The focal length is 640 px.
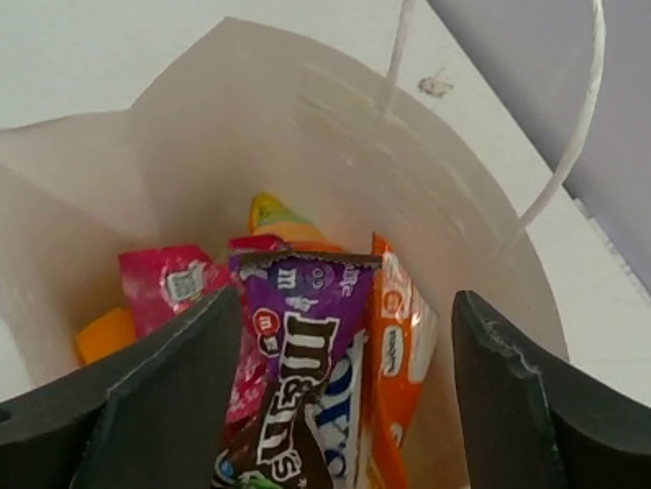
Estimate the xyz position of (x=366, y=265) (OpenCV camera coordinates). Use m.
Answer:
(0.017, 0.009, 0.270)

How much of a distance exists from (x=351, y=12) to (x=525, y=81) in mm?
182

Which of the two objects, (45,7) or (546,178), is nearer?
(546,178)

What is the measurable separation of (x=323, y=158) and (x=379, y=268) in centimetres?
5.6

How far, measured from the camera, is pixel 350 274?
267 mm

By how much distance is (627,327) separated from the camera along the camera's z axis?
492 mm

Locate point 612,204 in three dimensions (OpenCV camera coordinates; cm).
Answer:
(24.0, -3.4, 51.9)

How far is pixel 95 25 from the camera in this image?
0.585 metres

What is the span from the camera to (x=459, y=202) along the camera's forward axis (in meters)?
0.243

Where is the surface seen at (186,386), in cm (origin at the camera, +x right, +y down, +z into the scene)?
(-2.3, 2.4, 10.9)

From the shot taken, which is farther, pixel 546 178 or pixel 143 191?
pixel 546 178

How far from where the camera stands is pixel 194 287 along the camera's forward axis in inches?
9.87

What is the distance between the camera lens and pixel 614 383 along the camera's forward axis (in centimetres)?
47.2

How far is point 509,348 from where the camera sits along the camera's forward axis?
0.340 ft

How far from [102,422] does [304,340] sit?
0.185m

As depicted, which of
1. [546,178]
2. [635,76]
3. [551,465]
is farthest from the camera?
[546,178]

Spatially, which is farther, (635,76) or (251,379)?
(635,76)

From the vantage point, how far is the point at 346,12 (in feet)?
2.029

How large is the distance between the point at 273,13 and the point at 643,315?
0.426 meters

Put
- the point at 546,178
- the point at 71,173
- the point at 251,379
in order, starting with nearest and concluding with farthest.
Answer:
the point at 71,173, the point at 251,379, the point at 546,178

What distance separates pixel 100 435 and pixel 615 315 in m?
0.494

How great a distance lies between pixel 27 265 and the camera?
0.237m

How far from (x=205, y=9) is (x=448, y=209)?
44.1 cm
